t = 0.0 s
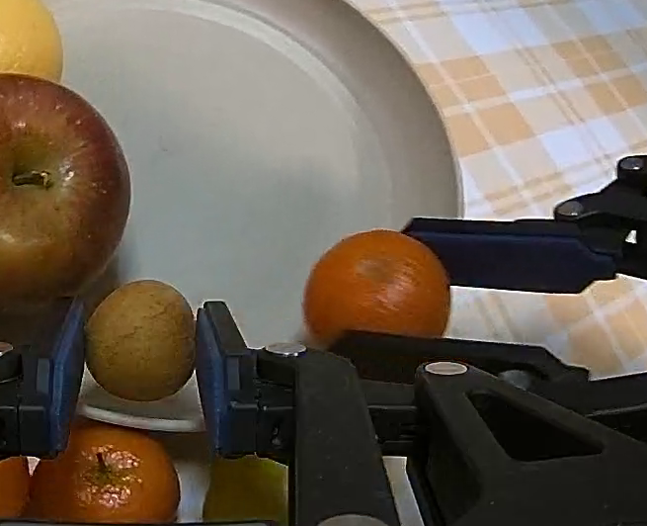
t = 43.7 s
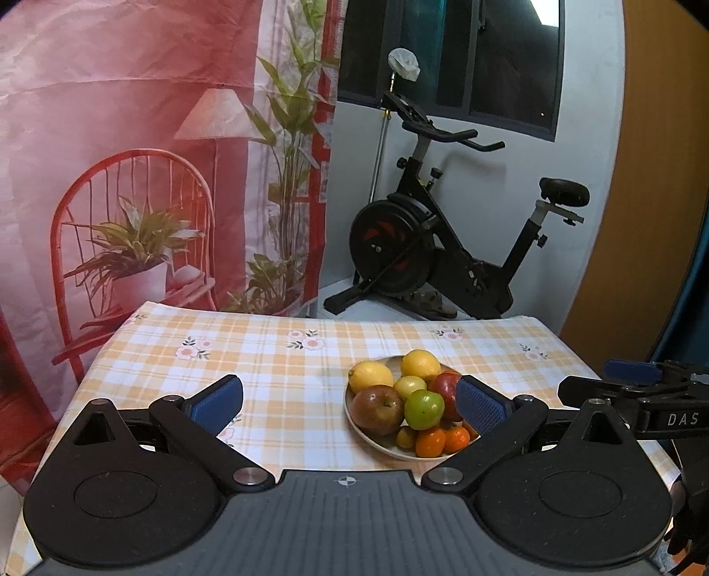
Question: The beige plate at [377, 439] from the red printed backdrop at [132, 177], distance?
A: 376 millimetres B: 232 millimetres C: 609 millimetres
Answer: C

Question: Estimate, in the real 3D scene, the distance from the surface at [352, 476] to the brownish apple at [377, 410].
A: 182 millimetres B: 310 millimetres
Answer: B

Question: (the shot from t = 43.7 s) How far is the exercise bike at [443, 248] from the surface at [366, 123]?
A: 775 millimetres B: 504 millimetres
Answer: A

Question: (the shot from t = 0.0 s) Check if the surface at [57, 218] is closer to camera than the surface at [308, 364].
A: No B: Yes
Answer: A

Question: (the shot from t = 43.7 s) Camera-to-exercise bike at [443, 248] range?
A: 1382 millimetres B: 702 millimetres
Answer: A

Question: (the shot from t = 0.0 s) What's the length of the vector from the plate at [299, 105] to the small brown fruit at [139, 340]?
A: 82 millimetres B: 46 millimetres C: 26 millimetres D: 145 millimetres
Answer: D

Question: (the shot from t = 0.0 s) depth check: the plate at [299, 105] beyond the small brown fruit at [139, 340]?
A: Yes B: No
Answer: A

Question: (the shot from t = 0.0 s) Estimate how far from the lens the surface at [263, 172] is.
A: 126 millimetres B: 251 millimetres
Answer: B

